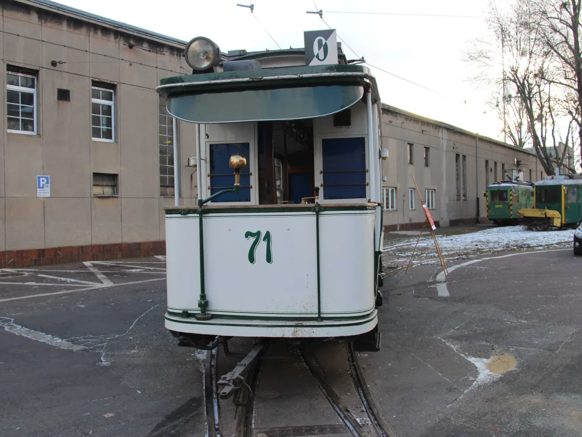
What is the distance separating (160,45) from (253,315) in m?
15.5

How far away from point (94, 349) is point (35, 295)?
4462 millimetres

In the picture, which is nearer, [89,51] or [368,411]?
[368,411]

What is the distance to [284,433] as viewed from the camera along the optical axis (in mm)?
3931

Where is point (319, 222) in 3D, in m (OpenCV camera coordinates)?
(0.25, 0.03, 4.47)

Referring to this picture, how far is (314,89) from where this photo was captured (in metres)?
4.82

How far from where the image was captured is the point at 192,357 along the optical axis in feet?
19.5

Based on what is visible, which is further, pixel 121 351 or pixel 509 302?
pixel 509 302

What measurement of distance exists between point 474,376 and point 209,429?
284 centimetres

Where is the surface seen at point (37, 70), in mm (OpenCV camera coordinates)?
(-7332, -4295, 14629)

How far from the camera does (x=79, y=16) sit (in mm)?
15480

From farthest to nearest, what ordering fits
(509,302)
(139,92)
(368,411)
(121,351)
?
1. (139,92)
2. (509,302)
3. (121,351)
4. (368,411)

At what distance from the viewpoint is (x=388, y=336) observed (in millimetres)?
6841

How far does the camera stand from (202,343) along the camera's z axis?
4.82m

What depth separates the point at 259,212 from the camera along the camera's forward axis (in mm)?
4574

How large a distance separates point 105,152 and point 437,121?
991 inches

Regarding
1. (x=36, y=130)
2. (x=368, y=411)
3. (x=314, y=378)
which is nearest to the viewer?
(x=368, y=411)

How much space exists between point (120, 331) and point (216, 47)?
421 cm

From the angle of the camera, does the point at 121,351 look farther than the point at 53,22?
No

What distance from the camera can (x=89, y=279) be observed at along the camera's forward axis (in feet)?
39.8

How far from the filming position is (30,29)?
14.5 m

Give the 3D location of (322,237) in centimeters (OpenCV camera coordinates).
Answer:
(27, 16, 447)

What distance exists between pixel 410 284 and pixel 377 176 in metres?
4.78
